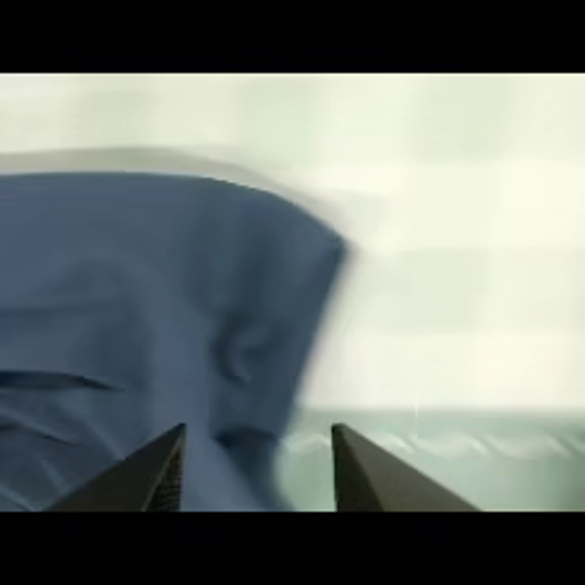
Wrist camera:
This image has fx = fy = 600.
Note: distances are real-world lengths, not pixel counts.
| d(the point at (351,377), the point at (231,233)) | 95 mm. |
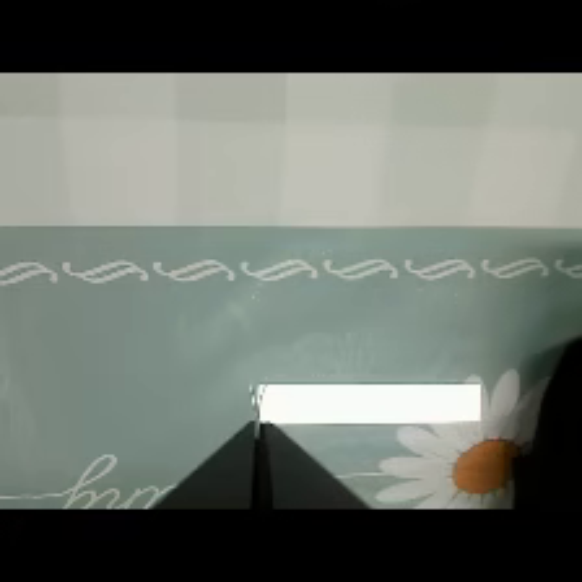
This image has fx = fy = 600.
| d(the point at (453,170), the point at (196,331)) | 137 mm. |
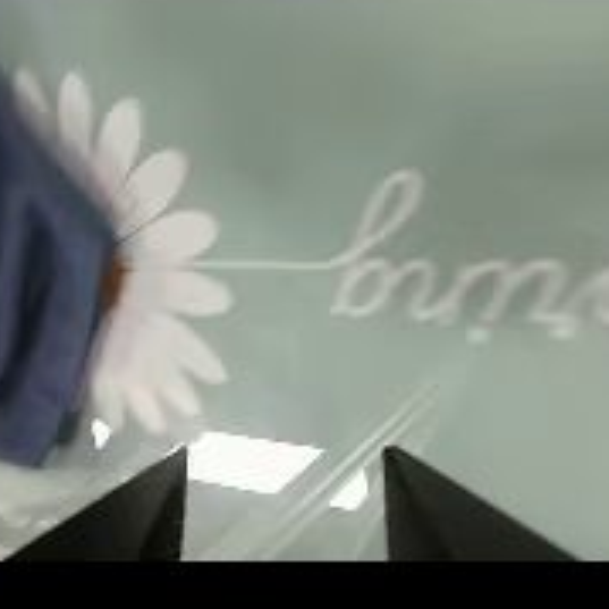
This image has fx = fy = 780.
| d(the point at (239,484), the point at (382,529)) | 55 mm. |
